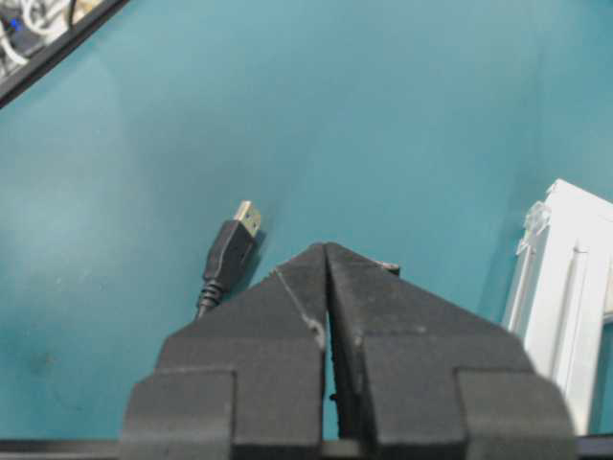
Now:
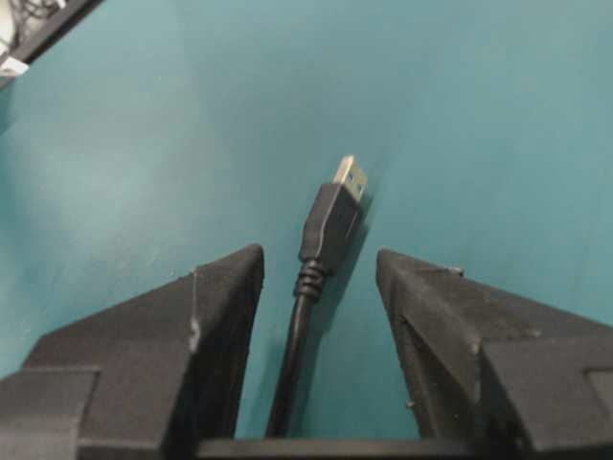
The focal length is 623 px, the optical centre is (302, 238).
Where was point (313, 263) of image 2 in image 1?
[213, 281]
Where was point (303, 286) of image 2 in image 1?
[204, 299]
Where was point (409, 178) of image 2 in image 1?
[296, 220]
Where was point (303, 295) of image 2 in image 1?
[204, 306]
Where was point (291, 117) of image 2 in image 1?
[204, 168]
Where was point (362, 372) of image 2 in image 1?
hidden
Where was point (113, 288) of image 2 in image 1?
[52, 299]
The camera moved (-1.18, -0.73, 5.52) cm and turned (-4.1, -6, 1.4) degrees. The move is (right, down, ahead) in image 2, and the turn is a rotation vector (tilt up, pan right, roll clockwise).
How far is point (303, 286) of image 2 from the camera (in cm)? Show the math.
Same point in image 1: (204, 299)
Lens distortion: small
Corrected for the turn = (204, 299) rotated by (4.1, 6, -1.4) degrees = (271, 255)
Disparity in x = 271 - 303 = -32 px
Pixels from centre = 271 - 302 = -31 px
Depth = (focal length × move right - pixels from centre × move ahead) / disparity = (623 × (-1.18) - (-31) × 5.52) / (-32) = (-735.14 - (-171.12)) / (-32) = -564.02 / (-32) = 17.6 cm
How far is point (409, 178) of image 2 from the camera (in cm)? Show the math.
Same point in image 1: (296, 220)
Lens distortion: small
Corrected for the turn = (296, 220) rotated by (4.1, 6, -1.4) degrees = (361, 174)
Disparity in x = 361 - 409 = -48 px
Pixels from centre = 361 - 302 = 59 px
Depth = (focal length × move right - pixels from centre × move ahead) / disparity = (623 × (-1.18) - 59 × 5.52) / (-48) = (-735.14 - 325.68) / (-48) = -1060.82 / (-48) = 22.1 cm
